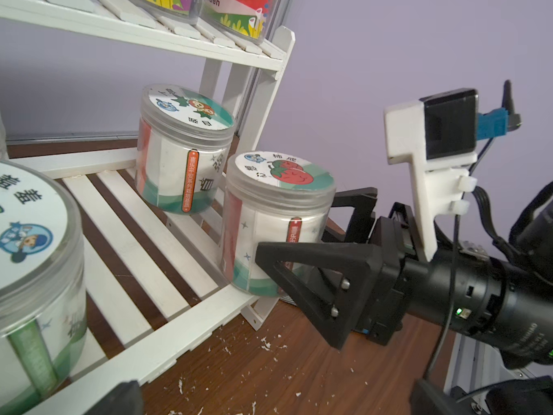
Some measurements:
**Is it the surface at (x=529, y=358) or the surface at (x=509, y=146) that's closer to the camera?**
The surface at (x=529, y=358)

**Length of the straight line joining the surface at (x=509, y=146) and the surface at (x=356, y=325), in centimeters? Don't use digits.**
Fifty-one centimetres

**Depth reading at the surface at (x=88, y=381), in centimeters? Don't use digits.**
Thirteen centimetres

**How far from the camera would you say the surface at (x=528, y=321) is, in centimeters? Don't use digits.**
Seventeen centimetres

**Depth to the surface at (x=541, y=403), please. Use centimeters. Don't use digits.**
Twenty-eight centimetres

